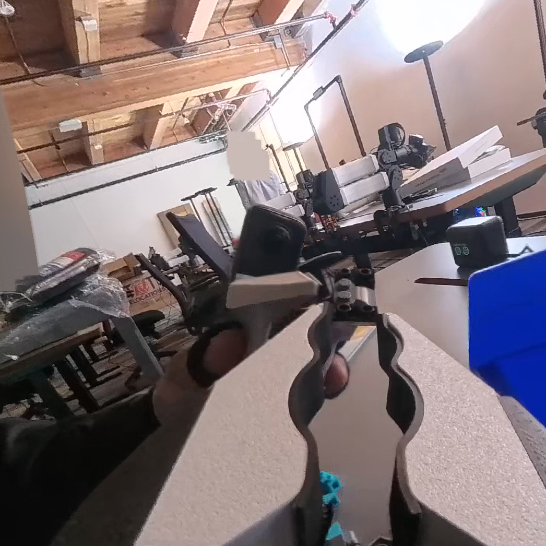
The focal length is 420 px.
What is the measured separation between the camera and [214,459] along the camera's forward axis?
77 millimetres

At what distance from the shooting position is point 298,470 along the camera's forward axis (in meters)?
0.072

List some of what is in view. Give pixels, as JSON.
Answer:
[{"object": "teal brick", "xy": [329, 495]}]

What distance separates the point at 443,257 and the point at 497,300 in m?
0.504

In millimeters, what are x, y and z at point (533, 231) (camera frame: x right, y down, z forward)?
(2284, -364, 3411)

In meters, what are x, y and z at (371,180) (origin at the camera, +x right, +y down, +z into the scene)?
(0.334, -0.284, 1.401)

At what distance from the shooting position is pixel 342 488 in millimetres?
246

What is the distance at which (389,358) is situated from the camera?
116 millimetres

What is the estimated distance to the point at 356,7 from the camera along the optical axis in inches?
194.44

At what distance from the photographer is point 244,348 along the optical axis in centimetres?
22.5

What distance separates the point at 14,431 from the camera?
339mm

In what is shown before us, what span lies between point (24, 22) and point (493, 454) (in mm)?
5828

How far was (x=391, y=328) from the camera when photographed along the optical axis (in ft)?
0.381
